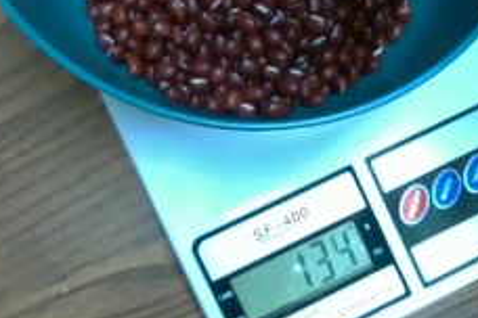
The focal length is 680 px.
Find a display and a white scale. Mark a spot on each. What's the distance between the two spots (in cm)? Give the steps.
Display: at (315, 264), depth ≈ 26.0 cm
White scale: at (334, 220), depth ≈ 26.0 cm
Difference in the image plane ≈ 1.8 cm
Depth difference = 26.0 − 26.0 = 0.0 cm
Straight-line distance = √(difference in the image plane² + depth difference²) = √(1.8² + 0.0²) = 1.8 cm
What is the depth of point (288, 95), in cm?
22.7
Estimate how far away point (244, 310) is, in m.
0.256
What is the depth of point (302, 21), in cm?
22.9
